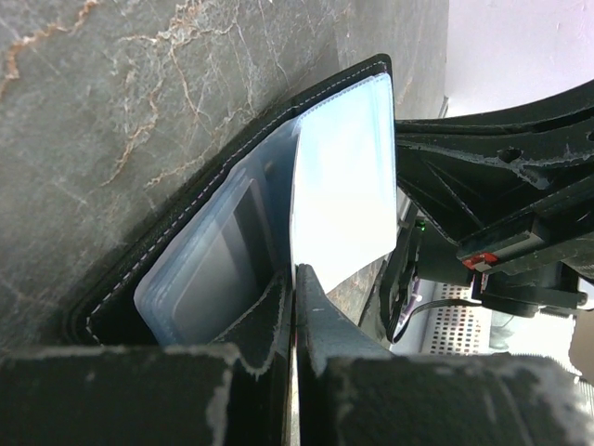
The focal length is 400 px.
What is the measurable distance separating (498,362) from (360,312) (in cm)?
27.6

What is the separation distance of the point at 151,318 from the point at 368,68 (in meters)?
0.121

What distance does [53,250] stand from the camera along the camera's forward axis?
2.97 inches

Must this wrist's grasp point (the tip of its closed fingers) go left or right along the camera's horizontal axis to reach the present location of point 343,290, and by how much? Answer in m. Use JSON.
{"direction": "right", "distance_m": 0.030}

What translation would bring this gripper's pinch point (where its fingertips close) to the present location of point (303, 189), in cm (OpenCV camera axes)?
(0.3, -3.2, 0.4)

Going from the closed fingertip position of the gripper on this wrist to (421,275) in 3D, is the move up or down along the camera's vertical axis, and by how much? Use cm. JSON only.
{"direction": "down", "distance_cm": 3.5}

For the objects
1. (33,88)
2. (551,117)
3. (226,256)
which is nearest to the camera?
(33,88)

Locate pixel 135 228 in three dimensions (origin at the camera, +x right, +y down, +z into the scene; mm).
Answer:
(-37, 1, 93)

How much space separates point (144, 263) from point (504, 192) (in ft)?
0.570

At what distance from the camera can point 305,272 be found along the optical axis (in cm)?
13.3

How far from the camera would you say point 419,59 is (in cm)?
37.2

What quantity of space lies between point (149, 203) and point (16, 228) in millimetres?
30

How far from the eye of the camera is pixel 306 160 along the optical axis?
150 mm

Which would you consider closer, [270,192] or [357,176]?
[270,192]

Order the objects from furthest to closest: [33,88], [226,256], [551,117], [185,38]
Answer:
[551,117], [226,256], [185,38], [33,88]

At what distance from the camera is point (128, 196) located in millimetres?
90

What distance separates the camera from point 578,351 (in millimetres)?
1013

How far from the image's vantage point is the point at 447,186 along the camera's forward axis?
20.6 centimetres

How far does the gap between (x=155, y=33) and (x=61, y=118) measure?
3.1 cm

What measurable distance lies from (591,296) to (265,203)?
1.111 ft

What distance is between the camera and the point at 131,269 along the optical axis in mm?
90

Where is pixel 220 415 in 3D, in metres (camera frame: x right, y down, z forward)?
(-0.006, 0.015, 0.031)

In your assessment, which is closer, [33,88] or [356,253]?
[33,88]

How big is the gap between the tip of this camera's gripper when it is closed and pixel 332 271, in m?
0.041

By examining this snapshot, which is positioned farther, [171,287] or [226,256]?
[226,256]

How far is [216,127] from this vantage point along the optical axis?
0.115m

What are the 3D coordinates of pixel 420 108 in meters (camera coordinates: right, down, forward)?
(0.128, -0.119, 0.414)
